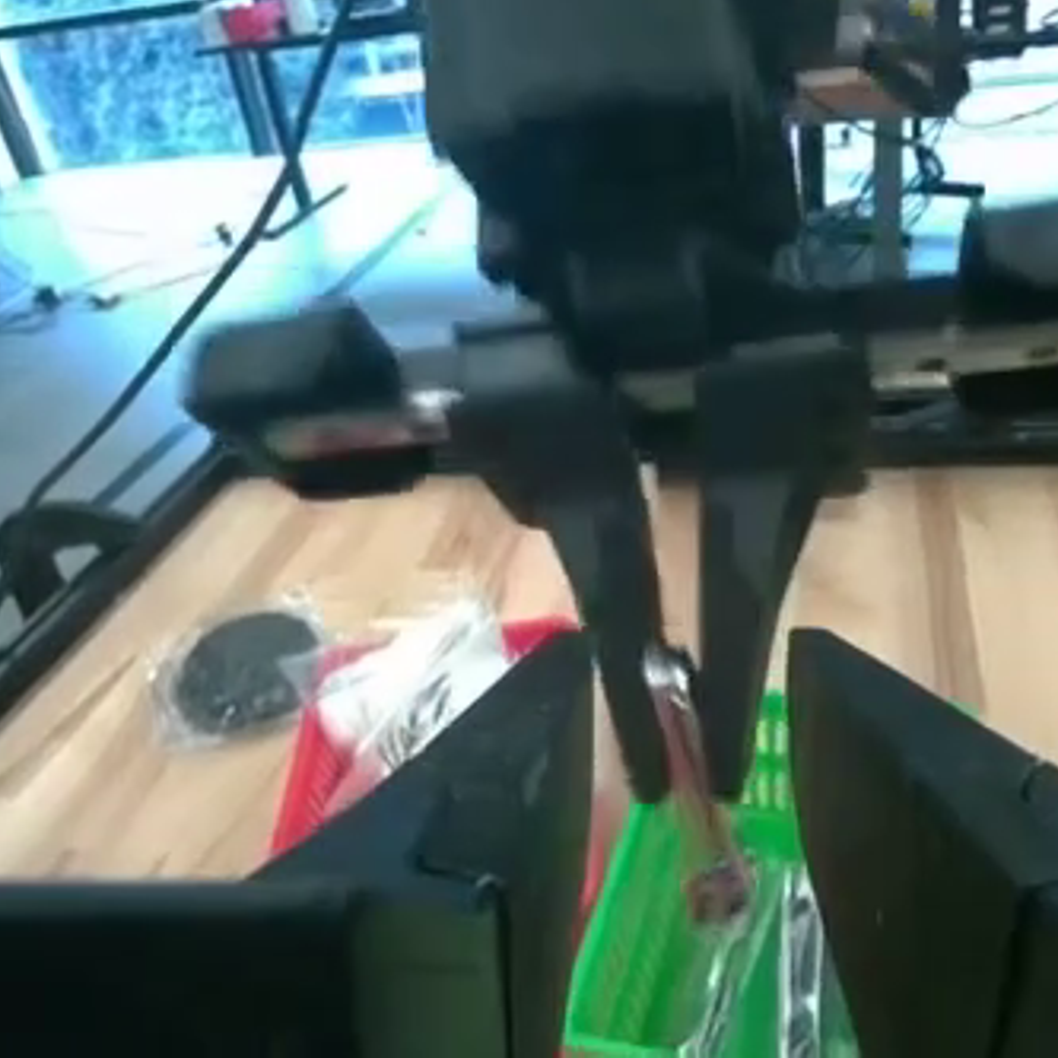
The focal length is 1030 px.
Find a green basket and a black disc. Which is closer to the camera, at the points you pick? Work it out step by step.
Green basket: pixel (637, 999), depth ≈ 33.3 cm
Black disc: pixel (246, 662), depth ≈ 53.6 cm
Comparison: 33.3 < 53.6
Answer: green basket
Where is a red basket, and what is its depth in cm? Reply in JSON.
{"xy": [319, 770], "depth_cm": 40.6}
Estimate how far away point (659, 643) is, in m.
0.177
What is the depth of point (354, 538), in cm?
64.7
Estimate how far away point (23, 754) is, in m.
0.510
